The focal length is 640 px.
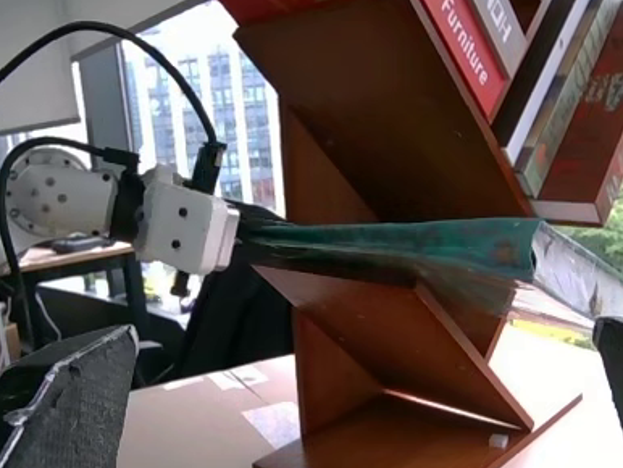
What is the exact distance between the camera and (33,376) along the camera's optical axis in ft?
0.241

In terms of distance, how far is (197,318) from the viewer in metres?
0.955

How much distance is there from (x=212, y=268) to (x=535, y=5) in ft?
0.857

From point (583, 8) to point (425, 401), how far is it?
0.335 meters

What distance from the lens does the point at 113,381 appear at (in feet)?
0.293

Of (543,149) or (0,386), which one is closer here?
(0,386)

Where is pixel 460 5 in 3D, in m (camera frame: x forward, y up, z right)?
(0.331, 0.116, 0.076)

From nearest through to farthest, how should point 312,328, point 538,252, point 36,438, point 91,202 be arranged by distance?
point 36,438 → point 538,252 → point 91,202 → point 312,328

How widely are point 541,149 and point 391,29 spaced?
121mm

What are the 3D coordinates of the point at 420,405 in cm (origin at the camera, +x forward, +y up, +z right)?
(55.5, -15.2, 9.6)

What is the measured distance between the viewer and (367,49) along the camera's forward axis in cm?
35.3

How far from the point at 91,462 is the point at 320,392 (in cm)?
46.5

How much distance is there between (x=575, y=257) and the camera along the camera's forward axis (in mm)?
300

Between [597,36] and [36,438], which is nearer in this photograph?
[36,438]

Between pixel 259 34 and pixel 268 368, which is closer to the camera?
pixel 259 34

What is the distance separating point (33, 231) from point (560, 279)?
0.976 ft

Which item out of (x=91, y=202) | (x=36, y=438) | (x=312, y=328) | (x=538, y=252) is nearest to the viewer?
(x=36, y=438)

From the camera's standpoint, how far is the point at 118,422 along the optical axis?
90 mm

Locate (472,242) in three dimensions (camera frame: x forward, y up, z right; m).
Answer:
(0.291, -0.004, 0.073)

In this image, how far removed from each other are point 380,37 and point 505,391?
27.5 centimetres

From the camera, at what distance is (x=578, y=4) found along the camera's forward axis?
0.397 m

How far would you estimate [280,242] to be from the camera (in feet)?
1.355

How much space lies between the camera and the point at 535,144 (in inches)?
14.86
